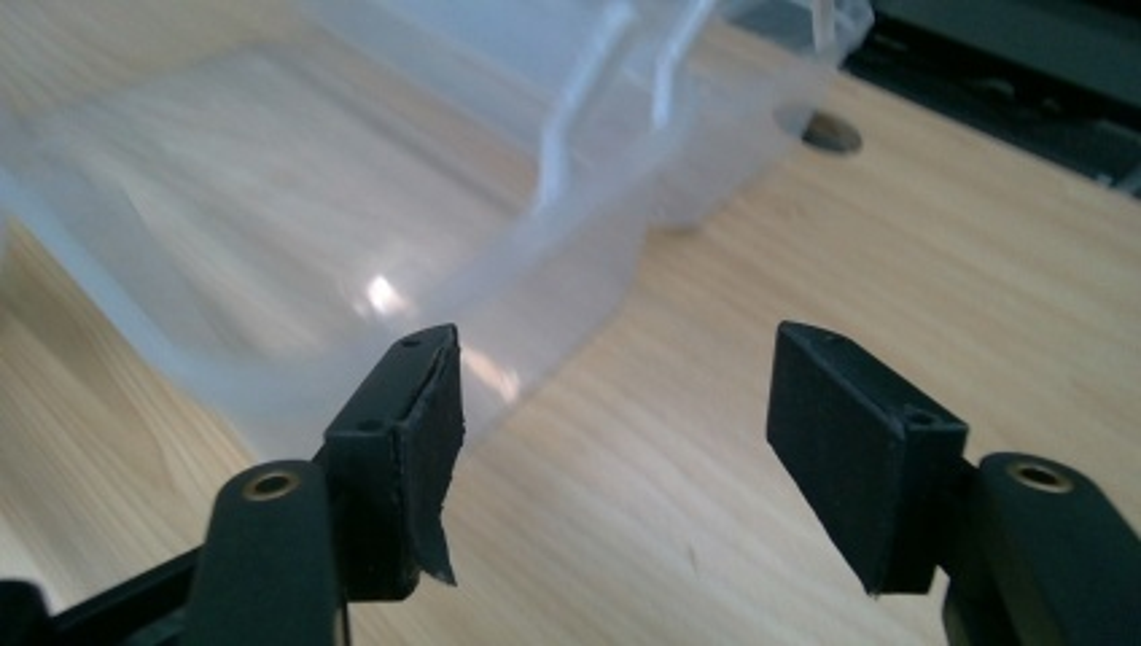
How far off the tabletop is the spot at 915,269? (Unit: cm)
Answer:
About 0.0 cm.
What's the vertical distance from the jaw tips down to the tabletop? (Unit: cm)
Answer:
About 11.7 cm.
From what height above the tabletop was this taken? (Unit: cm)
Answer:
About 20.9 cm.
